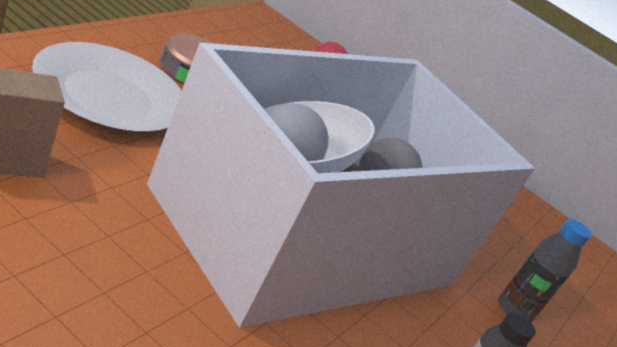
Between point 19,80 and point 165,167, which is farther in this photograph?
point 165,167

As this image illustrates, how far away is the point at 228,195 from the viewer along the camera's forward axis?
0.705 m

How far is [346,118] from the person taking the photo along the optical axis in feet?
2.592

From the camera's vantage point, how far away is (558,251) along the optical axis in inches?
33.38

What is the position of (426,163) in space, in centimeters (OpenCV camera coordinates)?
(13.5, -1.1, 90.9)

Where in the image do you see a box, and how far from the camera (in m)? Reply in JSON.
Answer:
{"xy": [12, 122], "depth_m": 0.704}

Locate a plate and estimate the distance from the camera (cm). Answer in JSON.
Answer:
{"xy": [110, 85], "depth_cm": 93.2}

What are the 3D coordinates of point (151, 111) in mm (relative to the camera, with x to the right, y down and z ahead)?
(-183, -72, 922)

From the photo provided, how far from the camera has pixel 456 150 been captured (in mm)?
876

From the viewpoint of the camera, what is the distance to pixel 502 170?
30.59 inches

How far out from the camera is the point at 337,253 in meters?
0.709

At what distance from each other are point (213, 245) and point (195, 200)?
49mm

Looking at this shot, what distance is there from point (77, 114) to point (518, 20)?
662 millimetres

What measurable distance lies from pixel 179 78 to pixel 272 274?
416 millimetres

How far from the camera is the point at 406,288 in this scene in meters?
0.837

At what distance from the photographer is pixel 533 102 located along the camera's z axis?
1.184m

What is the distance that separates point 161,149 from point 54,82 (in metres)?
0.122
